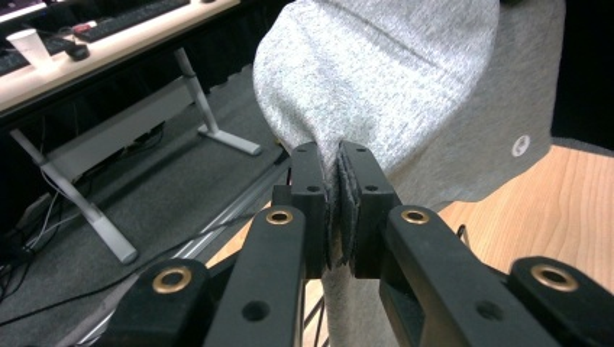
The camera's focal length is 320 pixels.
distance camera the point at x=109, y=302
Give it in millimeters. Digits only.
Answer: 1169
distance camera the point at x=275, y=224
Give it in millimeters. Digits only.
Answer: 74
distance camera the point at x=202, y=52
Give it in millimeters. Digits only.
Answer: 2118
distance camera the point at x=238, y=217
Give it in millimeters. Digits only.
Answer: 1388
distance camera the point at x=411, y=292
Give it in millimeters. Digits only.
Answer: 75
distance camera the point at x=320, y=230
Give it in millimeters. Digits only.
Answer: 88
